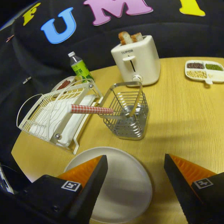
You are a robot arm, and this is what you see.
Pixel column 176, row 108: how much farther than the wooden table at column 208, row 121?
0.068m.
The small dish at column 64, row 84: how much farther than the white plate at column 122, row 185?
0.519m.
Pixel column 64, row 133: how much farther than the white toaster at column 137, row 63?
0.063m.
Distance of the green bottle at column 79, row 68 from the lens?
It's roughly 0.470m from the lens.
